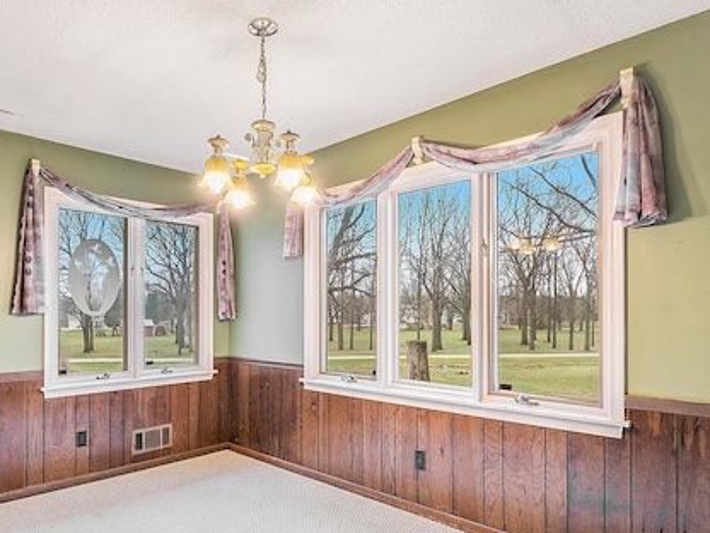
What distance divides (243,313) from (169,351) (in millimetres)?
729

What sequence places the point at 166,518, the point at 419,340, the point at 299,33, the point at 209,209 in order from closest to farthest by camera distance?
the point at 299,33 < the point at 166,518 < the point at 419,340 < the point at 209,209

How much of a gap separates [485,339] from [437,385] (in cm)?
49

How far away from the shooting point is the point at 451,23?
2.53 metres

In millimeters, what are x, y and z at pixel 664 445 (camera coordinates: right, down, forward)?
(1385, 818, 2574)

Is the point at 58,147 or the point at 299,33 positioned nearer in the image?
the point at 299,33

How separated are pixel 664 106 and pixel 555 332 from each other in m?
1.19

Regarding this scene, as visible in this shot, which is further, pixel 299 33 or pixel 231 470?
pixel 231 470

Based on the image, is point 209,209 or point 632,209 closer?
point 632,209

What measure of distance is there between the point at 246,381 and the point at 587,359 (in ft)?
9.20

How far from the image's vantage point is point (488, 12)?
2.48 metres

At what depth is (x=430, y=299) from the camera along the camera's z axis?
3620mm

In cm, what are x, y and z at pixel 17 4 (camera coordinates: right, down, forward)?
(-140, -108, 214)

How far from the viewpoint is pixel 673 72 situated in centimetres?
269

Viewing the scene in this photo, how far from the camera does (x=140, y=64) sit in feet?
8.89

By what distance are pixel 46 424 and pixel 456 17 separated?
142 inches

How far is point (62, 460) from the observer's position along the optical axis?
359 centimetres

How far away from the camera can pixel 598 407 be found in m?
2.83

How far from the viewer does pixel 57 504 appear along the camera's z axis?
322 cm

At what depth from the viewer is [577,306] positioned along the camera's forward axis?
299cm

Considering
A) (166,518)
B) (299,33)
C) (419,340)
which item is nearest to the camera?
(299,33)

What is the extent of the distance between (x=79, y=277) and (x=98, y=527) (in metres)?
1.87

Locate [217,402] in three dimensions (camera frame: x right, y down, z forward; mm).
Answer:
(-1262, 1242, 4688)
